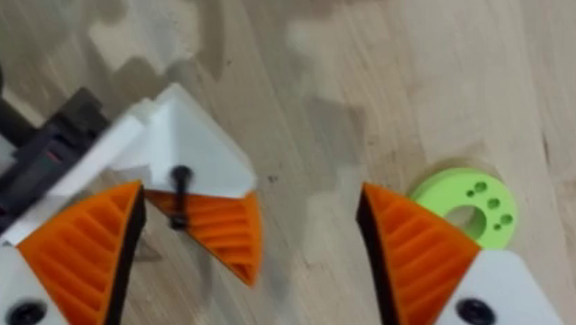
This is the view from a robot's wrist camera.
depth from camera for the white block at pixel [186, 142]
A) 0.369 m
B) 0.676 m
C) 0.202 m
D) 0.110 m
C
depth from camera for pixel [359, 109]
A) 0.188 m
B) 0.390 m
B
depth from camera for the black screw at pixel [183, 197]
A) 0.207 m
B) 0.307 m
A
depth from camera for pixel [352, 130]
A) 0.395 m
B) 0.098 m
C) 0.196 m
A
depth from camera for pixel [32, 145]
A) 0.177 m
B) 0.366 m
A
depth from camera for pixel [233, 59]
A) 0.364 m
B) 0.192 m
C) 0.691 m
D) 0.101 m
A
